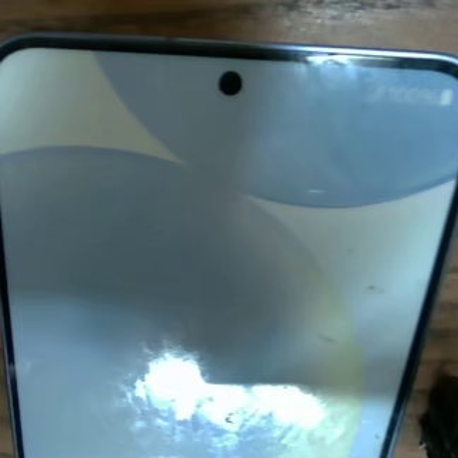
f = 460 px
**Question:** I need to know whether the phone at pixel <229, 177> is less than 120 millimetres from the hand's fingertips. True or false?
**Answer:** true

